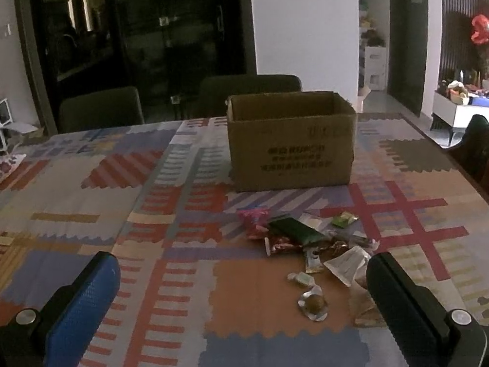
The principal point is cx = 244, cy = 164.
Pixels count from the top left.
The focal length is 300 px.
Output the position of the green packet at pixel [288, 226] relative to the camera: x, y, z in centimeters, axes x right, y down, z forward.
7.0, 8.6, 44.9

